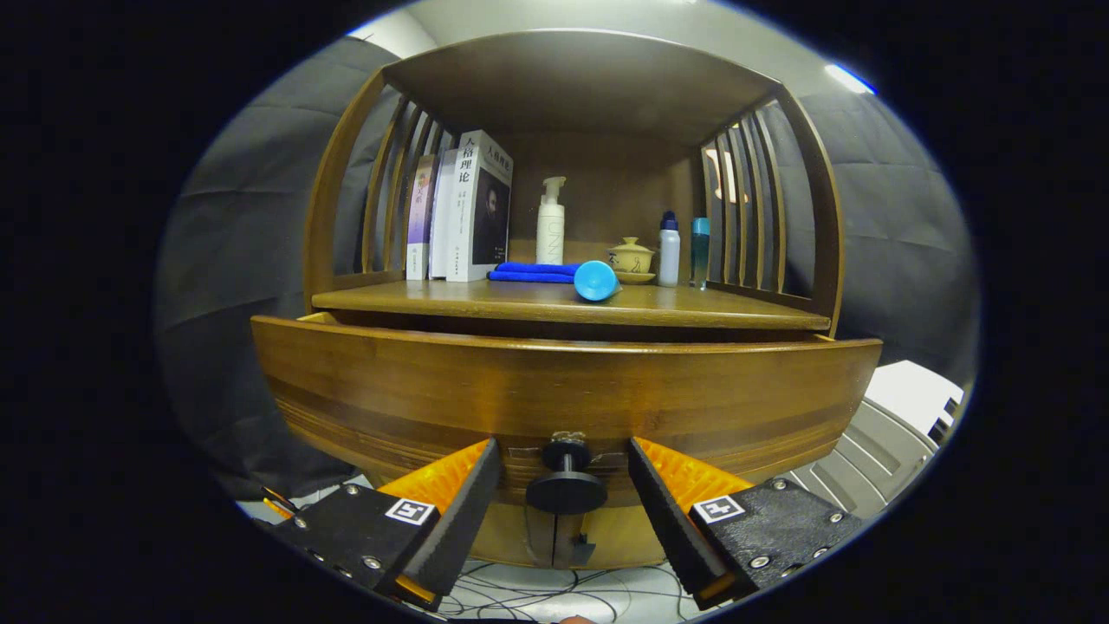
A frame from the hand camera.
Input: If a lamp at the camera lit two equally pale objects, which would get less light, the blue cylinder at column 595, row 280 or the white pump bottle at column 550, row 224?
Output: the white pump bottle
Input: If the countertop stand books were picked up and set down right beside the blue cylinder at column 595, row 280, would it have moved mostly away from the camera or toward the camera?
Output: toward the camera
